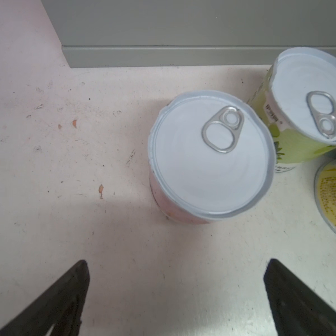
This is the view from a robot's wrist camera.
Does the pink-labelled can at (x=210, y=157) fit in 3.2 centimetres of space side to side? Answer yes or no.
No
